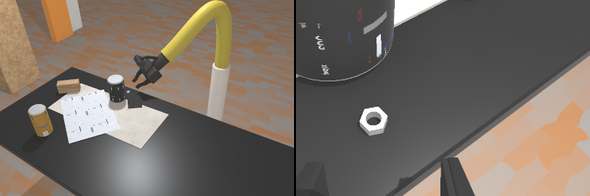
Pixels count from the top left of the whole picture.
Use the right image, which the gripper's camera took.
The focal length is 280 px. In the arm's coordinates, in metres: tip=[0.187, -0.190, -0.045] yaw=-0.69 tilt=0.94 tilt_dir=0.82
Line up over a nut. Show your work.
Nut: pixel (370, 115)
Where the gripper would land, going straight down: (383, 194)
Gap right in the picture ~ -0.007 m
Gap up in the picture ~ 0.040 m
Picture right, in the arm's axes = (cos(yaw), sin(yaw)) = (cos(-0.69), sin(-0.69)) = (0.771, -0.637)
Picture up, in the arm's axes = (-sin(yaw), cos(yaw)) = (0.637, 0.771)
Move = gap right * picture right + gap up * picture up = -0.007 * (0.771, -0.637) + 0.040 * (0.637, 0.771) = (0.020, 0.035) m
New position = tip + move = (0.187, -0.190) + (0.020, 0.035) = (0.207, -0.155) m
Distance to move = sqrt(0.020**2 + 0.035**2) = 0.040 m
Lined up already (within 0.02 m)? 0.040 >= 0.02, so no
